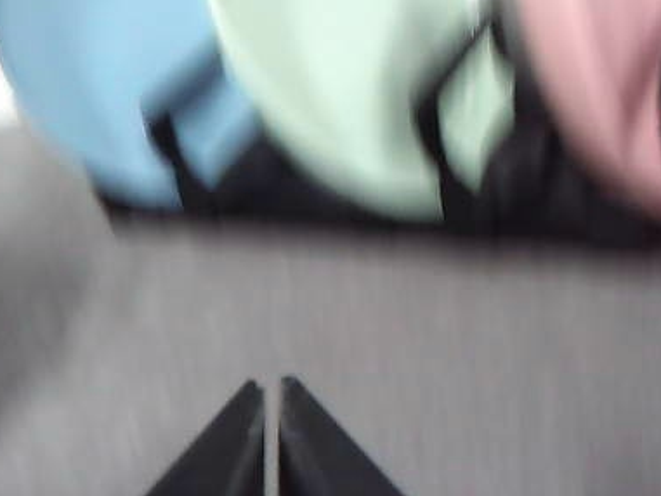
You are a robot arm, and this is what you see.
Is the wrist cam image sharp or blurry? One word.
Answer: Blurry
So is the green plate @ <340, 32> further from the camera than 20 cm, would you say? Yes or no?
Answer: yes
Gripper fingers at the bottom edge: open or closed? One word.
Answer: Closed
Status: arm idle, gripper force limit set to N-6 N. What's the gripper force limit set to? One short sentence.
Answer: The gripper force limit is set to N-6 N.
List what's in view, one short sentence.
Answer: Blue, green and pink rounded items in a black rack-like holder, a grey surface, and dark gripper fingers.
